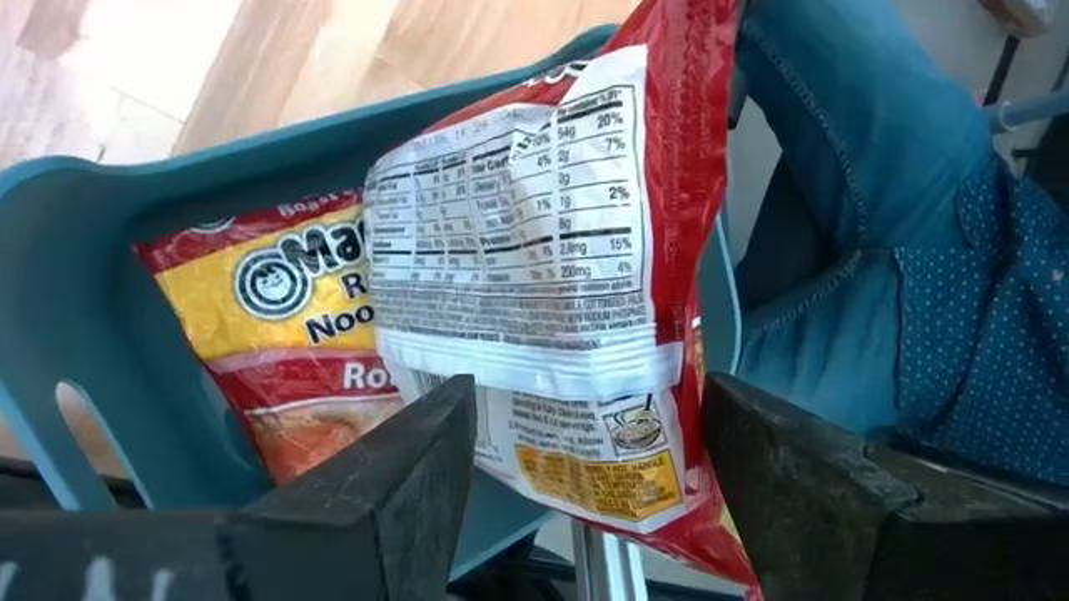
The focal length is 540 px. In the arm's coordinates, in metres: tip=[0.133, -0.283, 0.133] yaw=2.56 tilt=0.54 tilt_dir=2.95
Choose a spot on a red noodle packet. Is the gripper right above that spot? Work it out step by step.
Red noodle packet: pixel (552, 284)
Going straight down, the gripper lands at: (589, 400)
Error right in the image ≈ -0.009 m
Error up in the image ≈ 0.024 m
Image right, in the arm's axes = (cos(yaw), sin(yaw)) = (cos(2.56), sin(2.56)) = (-0.836, 0.549)
Image up, in the arm's axes = (-sin(yaw), cos(yaw)) = (-0.549, -0.836)
Move = error right * image right + error up * image up = -0.009 * (-0.836, 0.549) + 0.024 * (-0.549, -0.836) = (-0.006, -0.025) m
Target = tip + move = (0.133, -0.283) + (-0.006, -0.025) = (0.127, -0.308) m
Length of the move = sqrt((-0.006)^2 + (-0.025)^2) = 0.026 m
Lined up (within 0.02 m)? 0.026 >= 0.02, so no
